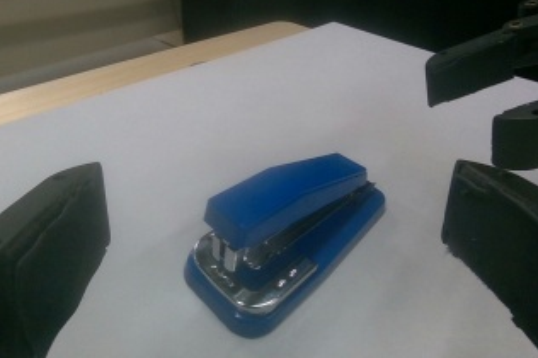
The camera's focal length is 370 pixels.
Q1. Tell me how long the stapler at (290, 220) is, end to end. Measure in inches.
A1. 4.5 inches

